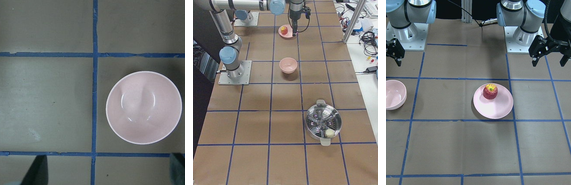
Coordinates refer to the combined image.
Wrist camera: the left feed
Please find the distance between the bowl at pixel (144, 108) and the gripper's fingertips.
31.7 centimeters
